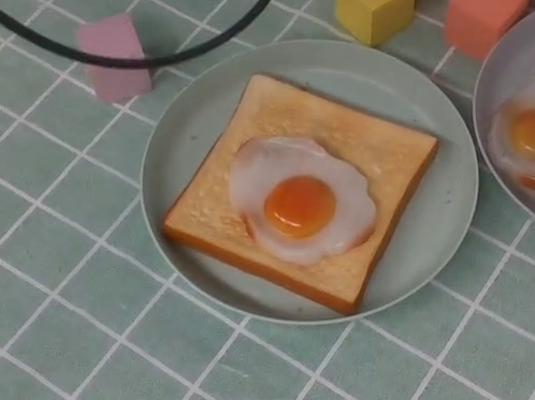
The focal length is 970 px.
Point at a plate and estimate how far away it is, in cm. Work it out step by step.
Position in the image: (350, 73)
Edges: (142, 190), (477, 174)
Span in pixels = √((477 - 142)² + (190 - 174)²) = 335 px
Real span ≈ 18.6 cm
Distance from the camera = focal length × real span / span in pixels = 970 × 18.6 / 335 = 53.9 cm
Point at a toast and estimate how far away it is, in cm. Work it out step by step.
Position in the image: (389, 151)
Edges: (211, 149), (394, 228)
Span in pixels = √((394 - 211)² + (228 - 149)²) = 199 px
Real span ≈ 11.3 cm
Distance from the camera = focal length × real span / span in pixels = 970 × 11.3 / 199 = 55.1 cm
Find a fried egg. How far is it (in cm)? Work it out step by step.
Position in the image: (303, 205)
Edges: (233, 160), (361, 241)
Span in pixels = √((361 - 233)² + (241 - 160)²) = 151 px
Real span ≈ 8.6 cm
Distance from the camera = focal length × real span / span in pixels = 970 × 8.6 / 151 = 55.2 cm
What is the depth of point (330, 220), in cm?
51.4
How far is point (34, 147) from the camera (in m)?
0.58
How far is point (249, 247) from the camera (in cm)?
51.5
